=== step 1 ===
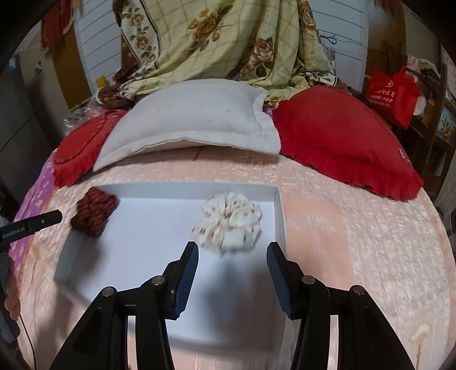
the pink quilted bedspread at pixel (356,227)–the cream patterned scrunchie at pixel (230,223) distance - 19 centimetres.
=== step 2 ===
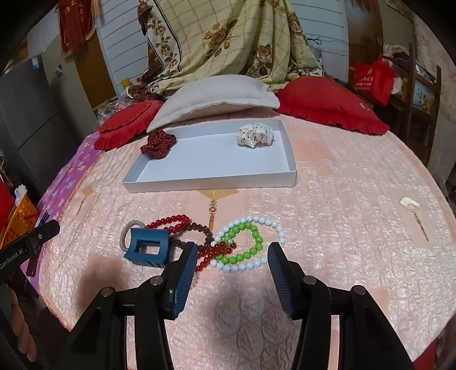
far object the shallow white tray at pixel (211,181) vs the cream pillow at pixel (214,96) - The cream pillow.
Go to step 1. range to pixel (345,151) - 26 centimetres.
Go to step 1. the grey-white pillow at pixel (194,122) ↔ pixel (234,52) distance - 53 centimetres.
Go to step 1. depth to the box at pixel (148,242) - 23 centimetres.
